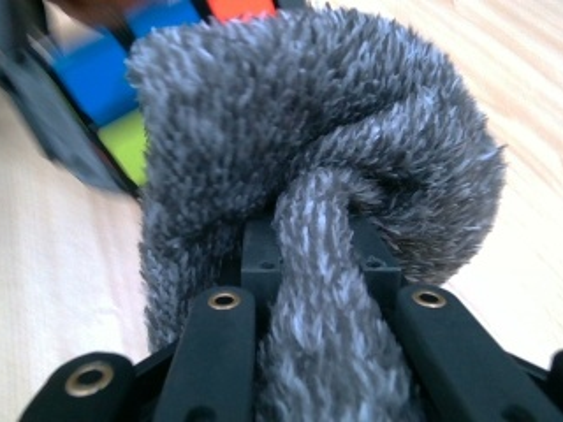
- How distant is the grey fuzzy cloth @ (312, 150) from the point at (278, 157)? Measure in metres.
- 0.008 m
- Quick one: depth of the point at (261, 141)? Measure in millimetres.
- Roughly 82 mm.
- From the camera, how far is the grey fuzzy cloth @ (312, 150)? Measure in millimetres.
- It's about 89 mm away.
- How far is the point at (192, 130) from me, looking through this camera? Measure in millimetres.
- About 75 mm.
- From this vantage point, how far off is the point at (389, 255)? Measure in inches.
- I'd estimate 3.2 in.
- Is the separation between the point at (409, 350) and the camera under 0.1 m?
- yes
